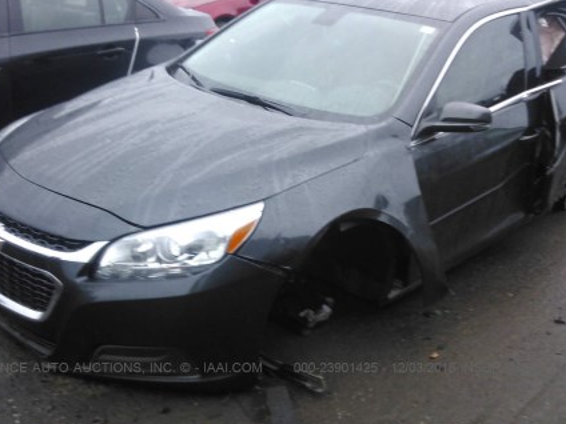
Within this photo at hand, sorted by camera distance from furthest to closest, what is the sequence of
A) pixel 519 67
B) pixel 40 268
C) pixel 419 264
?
pixel 519 67 → pixel 419 264 → pixel 40 268

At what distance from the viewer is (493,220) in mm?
4045

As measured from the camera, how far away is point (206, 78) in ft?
13.0

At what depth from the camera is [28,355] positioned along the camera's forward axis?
3.12 meters

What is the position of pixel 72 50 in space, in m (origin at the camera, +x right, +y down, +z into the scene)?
(-1.49, -1.15, 5.00)

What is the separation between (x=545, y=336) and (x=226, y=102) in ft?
6.81

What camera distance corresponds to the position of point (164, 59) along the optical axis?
5.61m

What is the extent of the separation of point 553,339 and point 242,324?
1869 millimetres

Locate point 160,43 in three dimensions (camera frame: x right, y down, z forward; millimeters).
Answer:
(-964, -1333, 5579)

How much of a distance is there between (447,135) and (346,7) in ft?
3.46

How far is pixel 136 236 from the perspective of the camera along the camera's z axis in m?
2.65

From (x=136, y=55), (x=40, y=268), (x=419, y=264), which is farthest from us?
(x=136, y=55)

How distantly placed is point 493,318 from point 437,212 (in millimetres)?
795

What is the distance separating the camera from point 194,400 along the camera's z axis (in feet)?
9.80

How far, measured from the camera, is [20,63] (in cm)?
470

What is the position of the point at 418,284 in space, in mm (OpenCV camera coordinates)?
(693, 372, 3622)

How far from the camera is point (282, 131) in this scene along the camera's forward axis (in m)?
3.23

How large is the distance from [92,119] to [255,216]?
3.99ft

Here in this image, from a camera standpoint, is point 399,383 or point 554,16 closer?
point 399,383

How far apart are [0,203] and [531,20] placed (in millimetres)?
3140

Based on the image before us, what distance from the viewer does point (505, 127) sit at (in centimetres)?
390

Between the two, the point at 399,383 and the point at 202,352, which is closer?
the point at 202,352

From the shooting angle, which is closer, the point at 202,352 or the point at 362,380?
the point at 202,352
